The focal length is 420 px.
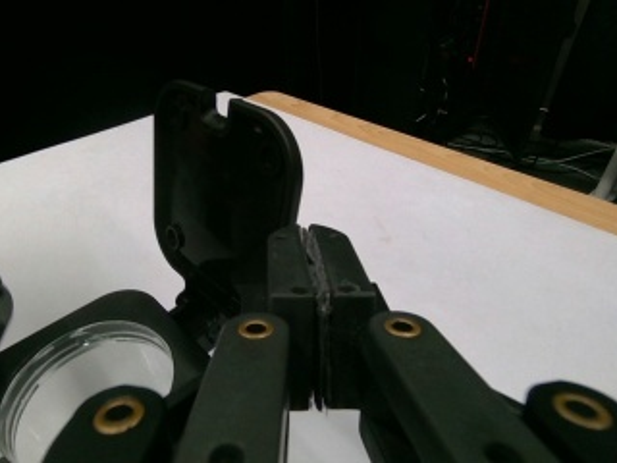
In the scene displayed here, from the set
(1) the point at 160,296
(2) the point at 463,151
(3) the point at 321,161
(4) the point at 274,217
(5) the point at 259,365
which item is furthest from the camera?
(2) the point at 463,151

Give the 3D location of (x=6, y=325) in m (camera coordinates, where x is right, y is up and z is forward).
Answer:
(-0.101, -0.031, 0.130)

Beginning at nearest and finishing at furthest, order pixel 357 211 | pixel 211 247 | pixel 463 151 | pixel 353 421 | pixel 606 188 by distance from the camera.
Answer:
1. pixel 211 247
2. pixel 353 421
3. pixel 357 211
4. pixel 606 188
5. pixel 463 151

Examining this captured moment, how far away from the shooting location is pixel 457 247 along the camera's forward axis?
323 mm

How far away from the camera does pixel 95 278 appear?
288 mm

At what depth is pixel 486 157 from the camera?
71.65 inches

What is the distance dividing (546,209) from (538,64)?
1580 millimetres

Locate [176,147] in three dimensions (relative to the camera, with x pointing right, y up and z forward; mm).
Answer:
(-48, 30, 147)

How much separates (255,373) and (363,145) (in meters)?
0.42

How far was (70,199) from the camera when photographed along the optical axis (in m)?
0.37

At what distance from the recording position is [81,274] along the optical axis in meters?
0.29

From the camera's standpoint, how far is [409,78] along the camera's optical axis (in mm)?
1540

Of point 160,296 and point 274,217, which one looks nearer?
point 274,217

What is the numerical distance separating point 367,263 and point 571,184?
5.435 feet

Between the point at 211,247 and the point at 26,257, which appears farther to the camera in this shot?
the point at 26,257

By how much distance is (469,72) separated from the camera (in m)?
1.85

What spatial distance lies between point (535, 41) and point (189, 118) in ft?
6.19

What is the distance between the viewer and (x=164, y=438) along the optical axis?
0.05 m

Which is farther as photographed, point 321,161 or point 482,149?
point 482,149

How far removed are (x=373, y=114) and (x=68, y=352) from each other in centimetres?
158.0

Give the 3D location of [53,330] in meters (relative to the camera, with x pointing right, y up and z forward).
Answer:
(-0.100, -0.039, 0.155)

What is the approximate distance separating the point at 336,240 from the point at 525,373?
0.637ft

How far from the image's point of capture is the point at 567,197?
403mm
